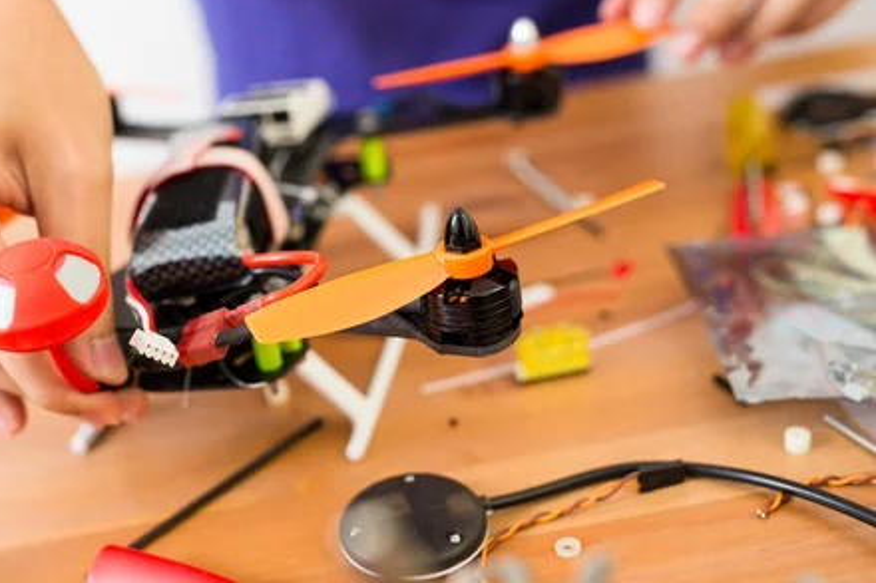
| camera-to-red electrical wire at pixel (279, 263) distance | 46.0 cm |
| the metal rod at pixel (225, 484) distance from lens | 49.2 cm |
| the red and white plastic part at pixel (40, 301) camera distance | 40.4 cm |
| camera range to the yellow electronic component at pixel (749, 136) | 65.5 cm |
